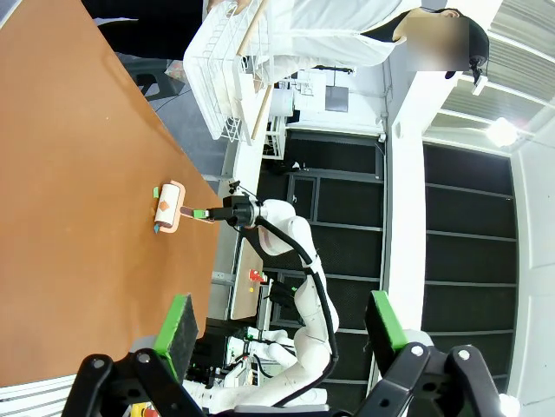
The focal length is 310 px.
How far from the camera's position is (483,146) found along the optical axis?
11.113 feet

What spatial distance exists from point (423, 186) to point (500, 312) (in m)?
1.75

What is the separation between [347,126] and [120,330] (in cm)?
346.4

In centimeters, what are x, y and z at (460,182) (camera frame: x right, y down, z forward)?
(220.0, -37.5, 333.9)

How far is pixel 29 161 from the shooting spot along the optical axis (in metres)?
0.34

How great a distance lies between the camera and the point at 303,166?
3657mm

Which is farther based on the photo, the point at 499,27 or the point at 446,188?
the point at 446,188

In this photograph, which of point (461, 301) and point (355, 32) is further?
point (461, 301)

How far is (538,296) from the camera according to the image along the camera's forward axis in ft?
7.91

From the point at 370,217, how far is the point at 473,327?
1.75 m

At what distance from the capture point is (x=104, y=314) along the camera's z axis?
54.8cm

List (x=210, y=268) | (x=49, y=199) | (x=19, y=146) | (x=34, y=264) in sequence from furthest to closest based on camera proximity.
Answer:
(x=210, y=268)
(x=49, y=199)
(x=34, y=264)
(x=19, y=146)

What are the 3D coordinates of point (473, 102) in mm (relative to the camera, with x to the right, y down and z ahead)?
(2189, -1240, 2890)

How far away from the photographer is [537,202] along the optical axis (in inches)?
106.00

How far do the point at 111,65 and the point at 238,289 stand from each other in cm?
141.0

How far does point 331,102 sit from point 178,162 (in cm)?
259.4

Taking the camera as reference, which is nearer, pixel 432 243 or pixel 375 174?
pixel 432 243

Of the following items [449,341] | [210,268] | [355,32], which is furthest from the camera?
[449,341]

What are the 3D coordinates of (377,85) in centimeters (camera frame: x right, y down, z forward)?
(128.3, -162.9, 366.2)

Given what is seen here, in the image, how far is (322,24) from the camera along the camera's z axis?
2.491 ft

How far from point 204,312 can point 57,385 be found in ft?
2.79

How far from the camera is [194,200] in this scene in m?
1.04

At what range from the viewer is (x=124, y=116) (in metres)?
0.58
